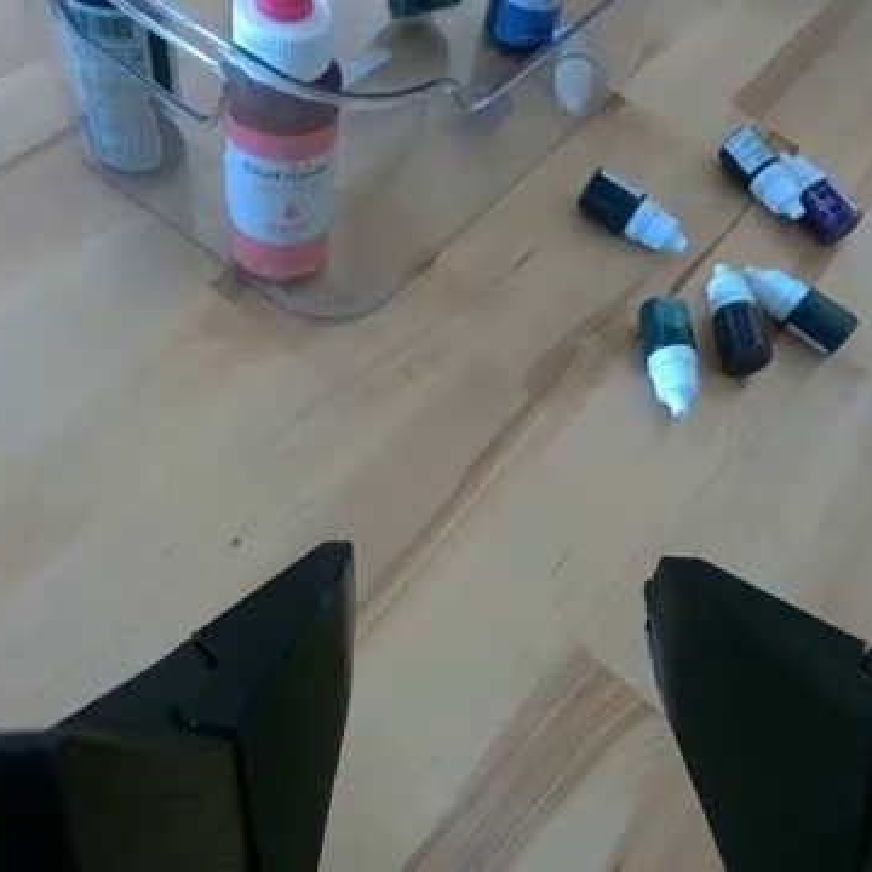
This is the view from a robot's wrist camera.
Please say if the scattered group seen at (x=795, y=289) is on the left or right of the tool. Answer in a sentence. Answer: To center on the scattered group seen at (x=795, y=289), the arm must translate right.
